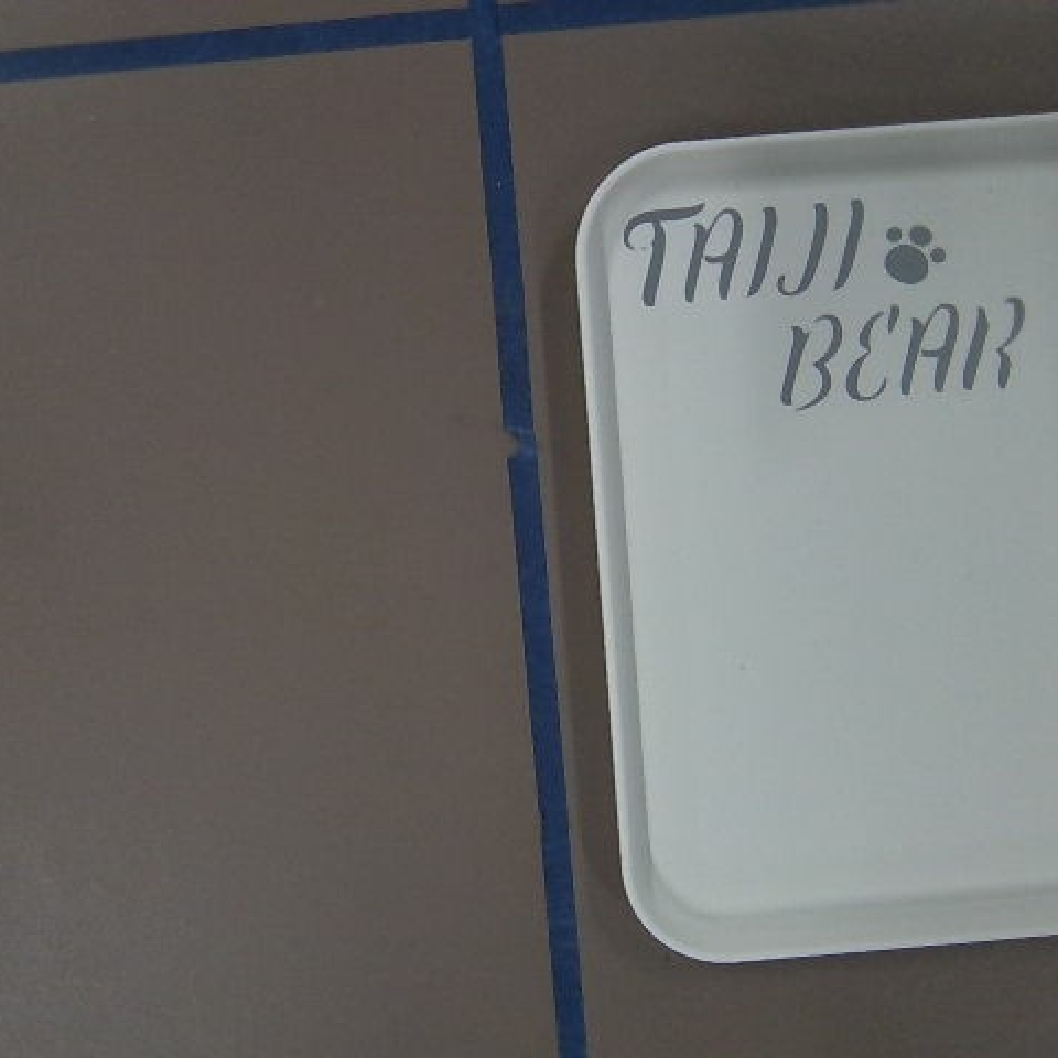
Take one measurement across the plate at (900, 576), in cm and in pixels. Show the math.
Actual span: about 27.0 cm
Edges: (866, 130), (927, 947)
Span in pixels = sqrt((927 - 866)^2 + (947 - 130)^2) = 819 px
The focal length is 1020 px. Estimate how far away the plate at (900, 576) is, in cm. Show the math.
Depth = focal length * actual span / span in pixels = 1020 * 27.0 / 819 = 33.6 cm
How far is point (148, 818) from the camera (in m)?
0.348
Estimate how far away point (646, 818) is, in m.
0.345
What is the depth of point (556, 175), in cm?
33.2
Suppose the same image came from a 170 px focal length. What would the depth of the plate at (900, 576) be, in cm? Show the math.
Depth = focal length * actual span / span in pixels = 170 * 27.0 / 819 = 5.6 cm
